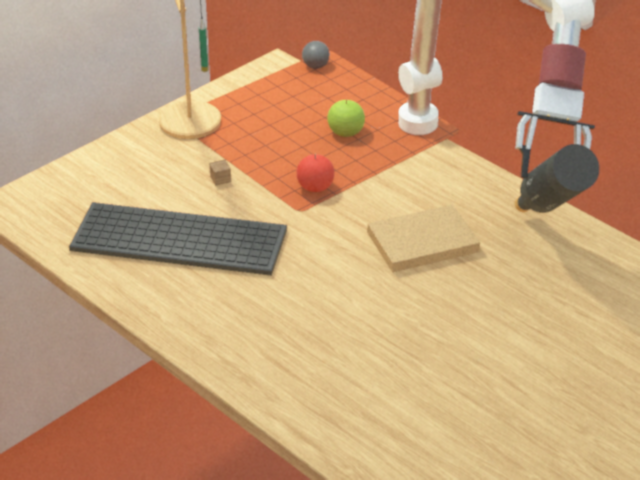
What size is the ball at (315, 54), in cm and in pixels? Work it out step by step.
True span ≈ 5.4 cm
Edges: (306, 64), (325, 45)
Apparent span = sqrt((325 - 306)^2 + (64 - 45)^2) = 27 px
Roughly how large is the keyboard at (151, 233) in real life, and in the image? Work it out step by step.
True span ≈ 35.5 cm
Edges: (80, 225), (280, 250)
Apparent span = sqrt((280 - 80)^2 + (250 - 225)^2) = 202 px
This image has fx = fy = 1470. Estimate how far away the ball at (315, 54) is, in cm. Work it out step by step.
Distance = focal length * true span / apparent span = 1470 * 5.4 / 27 = 294.0 cm
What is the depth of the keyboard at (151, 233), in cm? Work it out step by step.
Distance = focal length * true span / apparent span = 1470 * 35.5 / 202 = 258.3 cm
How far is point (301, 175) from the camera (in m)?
2.645
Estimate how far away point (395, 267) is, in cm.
249.3
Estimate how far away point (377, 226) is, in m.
2.563
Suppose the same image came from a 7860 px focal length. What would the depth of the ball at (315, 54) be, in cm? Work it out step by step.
Distance = focal length * true span / apparent span = 7860 * 5.4 / 27 = 1572.0 cm
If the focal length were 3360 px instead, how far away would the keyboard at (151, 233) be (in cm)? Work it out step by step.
Distance = focal length * true span / apparent span = 3360 * 35.5 / 202 = 590.5 cm
